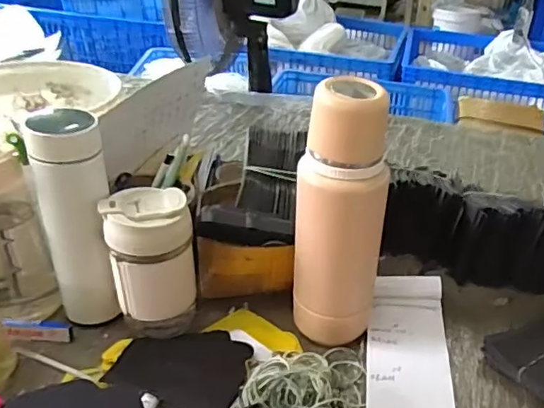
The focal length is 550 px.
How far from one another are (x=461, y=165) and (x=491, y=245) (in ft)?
1.191

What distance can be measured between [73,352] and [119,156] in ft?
0.839

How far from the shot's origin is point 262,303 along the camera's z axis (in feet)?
2.185

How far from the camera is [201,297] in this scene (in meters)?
0.667

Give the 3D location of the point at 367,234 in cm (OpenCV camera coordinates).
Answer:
(9.8, 3.1, 54.6)

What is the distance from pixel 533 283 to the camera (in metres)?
0.664

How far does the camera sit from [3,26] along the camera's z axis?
1.375m

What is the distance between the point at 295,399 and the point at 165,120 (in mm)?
466

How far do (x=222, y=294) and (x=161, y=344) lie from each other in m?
0.103

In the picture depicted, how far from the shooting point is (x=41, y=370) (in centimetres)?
57.9

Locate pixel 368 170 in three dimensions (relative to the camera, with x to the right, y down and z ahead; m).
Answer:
(0.092, -0.031, 0.512)

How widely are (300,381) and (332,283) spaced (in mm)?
103

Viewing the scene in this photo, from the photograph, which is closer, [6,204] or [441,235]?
[6,204]

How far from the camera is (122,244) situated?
1.813ft

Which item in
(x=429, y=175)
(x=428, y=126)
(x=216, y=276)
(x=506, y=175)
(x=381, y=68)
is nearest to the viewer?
(x=216, y=276)

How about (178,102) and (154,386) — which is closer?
(154,386)

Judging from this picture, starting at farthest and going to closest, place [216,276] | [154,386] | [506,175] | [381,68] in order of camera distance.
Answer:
[381,68]
[506,175]
[216,276]
[154,386]

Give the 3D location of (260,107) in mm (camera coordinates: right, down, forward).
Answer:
(-18, -204, 1210)

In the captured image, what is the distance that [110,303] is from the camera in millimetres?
625

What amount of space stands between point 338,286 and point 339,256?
36mm

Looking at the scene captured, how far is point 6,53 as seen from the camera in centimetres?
135.3

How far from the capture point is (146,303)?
0.586 m

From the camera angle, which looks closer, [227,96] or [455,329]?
[455,329]
